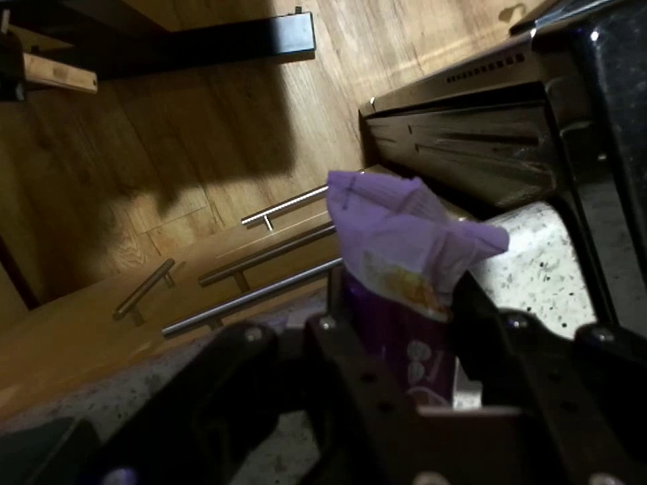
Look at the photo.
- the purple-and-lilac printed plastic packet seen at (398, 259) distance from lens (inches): 5.9
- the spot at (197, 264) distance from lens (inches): 27.5
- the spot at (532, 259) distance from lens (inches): 10.2
